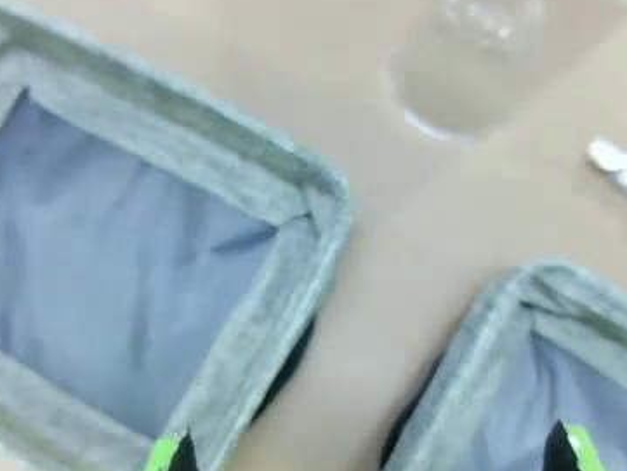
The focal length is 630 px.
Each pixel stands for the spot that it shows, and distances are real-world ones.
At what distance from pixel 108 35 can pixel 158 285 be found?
185 millimetres

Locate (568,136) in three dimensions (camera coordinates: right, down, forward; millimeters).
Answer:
(180, -72, 425)

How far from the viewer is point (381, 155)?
1.364 feet

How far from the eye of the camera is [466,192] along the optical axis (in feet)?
1.36

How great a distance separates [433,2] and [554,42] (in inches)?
3.75

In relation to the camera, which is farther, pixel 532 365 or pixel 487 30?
pixel 487 30

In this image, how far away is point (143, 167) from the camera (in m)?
0.40

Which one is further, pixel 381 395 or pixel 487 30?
pixel 487 30

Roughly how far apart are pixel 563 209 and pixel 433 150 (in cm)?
9.8

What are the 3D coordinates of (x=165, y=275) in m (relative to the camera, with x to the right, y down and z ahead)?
(-0.092, 0.024, 0.390)

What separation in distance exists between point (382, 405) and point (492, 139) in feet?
0.63

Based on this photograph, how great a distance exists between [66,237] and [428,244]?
0.23m

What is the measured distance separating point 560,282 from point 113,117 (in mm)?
296

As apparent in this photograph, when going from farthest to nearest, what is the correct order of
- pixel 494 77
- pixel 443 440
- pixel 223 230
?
pixel 494 77 > pixel 223 230 > pixel 443 440

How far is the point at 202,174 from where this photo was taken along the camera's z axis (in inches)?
15.75

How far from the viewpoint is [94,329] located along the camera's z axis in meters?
0.38

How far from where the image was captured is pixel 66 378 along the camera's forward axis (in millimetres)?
376

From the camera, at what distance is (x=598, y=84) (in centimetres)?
43.4

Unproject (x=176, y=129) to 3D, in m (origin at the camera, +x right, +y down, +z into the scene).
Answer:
(-0.088, -0.069, 0.403)

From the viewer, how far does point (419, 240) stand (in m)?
0.41

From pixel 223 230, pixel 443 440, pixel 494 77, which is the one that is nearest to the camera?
pixel 443 440

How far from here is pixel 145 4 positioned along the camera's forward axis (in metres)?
0.43

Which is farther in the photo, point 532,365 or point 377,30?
point 377,30
